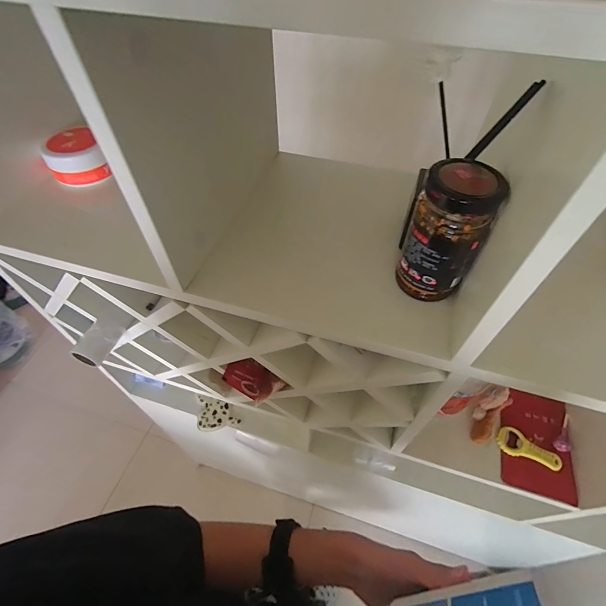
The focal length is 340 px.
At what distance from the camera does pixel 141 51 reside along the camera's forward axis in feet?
0.872

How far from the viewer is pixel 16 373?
4.659ft

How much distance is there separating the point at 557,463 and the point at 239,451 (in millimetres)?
857

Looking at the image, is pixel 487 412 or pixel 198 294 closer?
pixel 198 294

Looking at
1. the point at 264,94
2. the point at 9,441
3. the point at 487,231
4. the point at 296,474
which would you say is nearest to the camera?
the point at 487,231

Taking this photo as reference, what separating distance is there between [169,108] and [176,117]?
12mm

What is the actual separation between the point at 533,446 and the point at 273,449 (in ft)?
1.689

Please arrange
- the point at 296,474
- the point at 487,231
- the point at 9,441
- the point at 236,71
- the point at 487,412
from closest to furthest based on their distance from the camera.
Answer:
1. the point at 487,231
2. the point at 236,71
3. the point at 487,412
4. the point at 296,474
5. the point at 9,441

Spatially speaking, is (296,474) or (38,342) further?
(38,342)

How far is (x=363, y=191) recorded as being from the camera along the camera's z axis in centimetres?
47.6

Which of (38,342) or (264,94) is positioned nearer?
(264,94)

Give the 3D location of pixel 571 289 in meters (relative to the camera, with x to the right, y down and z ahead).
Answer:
(0.359, -0.018, 0.453)

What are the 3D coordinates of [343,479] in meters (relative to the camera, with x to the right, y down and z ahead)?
(0.124, 0.540, 1.038)

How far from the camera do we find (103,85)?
230mm

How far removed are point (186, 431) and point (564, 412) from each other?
0.941 meters

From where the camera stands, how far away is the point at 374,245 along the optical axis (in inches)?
19.94

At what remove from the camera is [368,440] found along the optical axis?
55.1 cm

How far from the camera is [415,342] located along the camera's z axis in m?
0.546

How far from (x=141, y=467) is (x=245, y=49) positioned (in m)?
1.529

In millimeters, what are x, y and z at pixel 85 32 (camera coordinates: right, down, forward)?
(-133, -166, 208)

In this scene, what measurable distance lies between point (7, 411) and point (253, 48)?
5.535ft

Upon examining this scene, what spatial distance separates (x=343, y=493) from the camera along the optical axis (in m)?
1.044

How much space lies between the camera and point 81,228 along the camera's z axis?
0.557 metres
